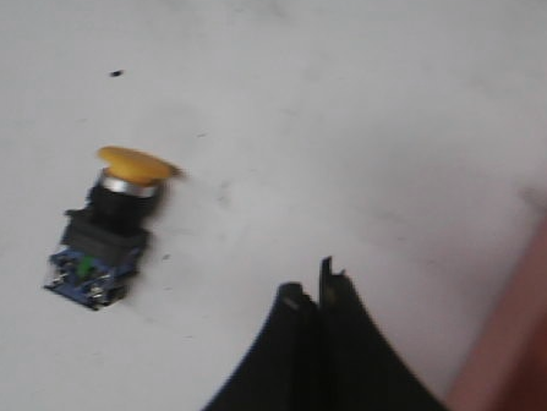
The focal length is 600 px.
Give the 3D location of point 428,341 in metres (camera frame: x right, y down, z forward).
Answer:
(0.078, 0.068, 0.303)

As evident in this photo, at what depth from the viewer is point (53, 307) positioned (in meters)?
0.34

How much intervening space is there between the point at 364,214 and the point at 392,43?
0.09m

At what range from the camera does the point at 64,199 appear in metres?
0.34

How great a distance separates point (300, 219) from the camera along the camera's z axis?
31.4 centimetres

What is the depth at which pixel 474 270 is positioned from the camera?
29.7 centimetres

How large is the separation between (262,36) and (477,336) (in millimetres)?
188

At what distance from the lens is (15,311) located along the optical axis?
13.70 inches

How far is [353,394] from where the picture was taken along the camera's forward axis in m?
0.08

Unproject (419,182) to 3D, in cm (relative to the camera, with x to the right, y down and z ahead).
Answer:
(7.4, -1.1, 30.1)

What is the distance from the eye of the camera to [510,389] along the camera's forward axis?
0.29m

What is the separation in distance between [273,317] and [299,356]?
0.036 feet

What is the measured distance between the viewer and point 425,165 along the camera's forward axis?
0.984 ft

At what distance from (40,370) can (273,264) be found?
5.60 inches

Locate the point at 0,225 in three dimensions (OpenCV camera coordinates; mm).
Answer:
(-151, 11, 348)

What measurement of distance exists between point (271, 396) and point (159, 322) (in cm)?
26.4

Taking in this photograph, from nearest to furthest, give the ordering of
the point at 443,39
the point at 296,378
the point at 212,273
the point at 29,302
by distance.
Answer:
the point at 296,378 → the point at 443,39 → the point at 212,273 → the point at 29,302

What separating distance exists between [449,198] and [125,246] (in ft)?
0.54

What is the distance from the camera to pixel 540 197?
289 mm

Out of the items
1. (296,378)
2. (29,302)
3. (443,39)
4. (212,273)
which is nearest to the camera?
(296,378)

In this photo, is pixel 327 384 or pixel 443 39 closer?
pixel 327 384

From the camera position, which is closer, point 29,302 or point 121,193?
point 121,193
